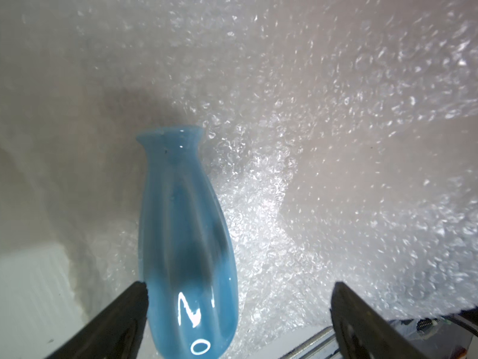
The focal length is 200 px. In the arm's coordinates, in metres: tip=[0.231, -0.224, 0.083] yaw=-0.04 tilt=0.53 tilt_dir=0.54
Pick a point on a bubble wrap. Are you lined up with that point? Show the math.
Bubble wrap: pixel (60, 62)
Going straight down, the gripper lands at: (230, 277)
Gap right in the image ≈ -0.071 m
Gap up in the image ≈ 0.104 m
Image right, in the arm's axes = (cos(yaw), sin(yaw)) = (cos(-0.04), sin(-0.04)) = (0.999, -0.040)
Image up, in the arm's axes = (-sin(yaw), cos(yaw)) = (0.040, 0.999)
Move = gap right · image right + gap up · image up = -0.071 · (0.999, -0.040) + 0.104 · (0.040, 0.999) = (-0.067, 0.107) m
Goal = tip + move = (0.231, -0.224) + (-0.067, 0.107) = (0.164, -0.117) m
Length of the move = √((-0.067)² + 0.107²) = 0.126 m
Lined up (within 0.02 m)? 0.126 ≥ 0.02, so no
